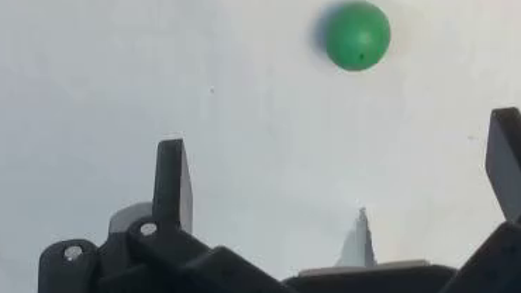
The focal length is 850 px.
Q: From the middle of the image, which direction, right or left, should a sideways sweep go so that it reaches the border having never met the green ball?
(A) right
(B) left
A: B
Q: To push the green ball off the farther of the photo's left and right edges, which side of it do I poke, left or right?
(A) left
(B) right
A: B
